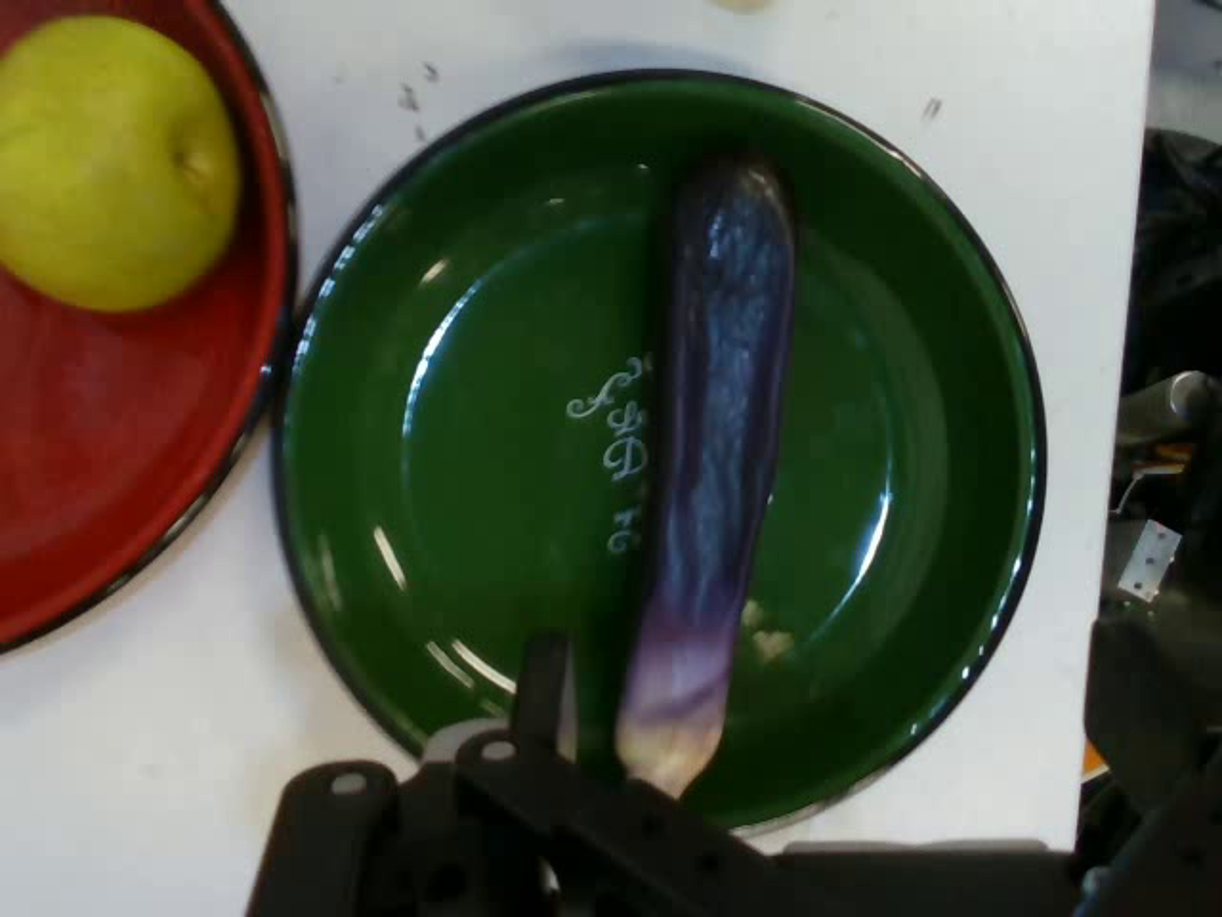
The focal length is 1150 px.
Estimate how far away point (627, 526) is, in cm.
36.5
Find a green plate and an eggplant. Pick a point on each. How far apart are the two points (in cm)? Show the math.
Green plate: at (464, 440), depth ≈ 36.5 cm
Eggplant: at (728, 329), depth ≈ 33.7 cm
Gap across the image ≈ 8.7 cm
Depth gap = 36.5 - 33.7 = 2.8 cm
Straight-line distance = sqrt(gap across the image^2 + depth gap^2) = sqrt(8.7^2 + 2.8^2) = 9.1 cm
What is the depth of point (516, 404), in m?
0.367
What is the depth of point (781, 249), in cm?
34.2
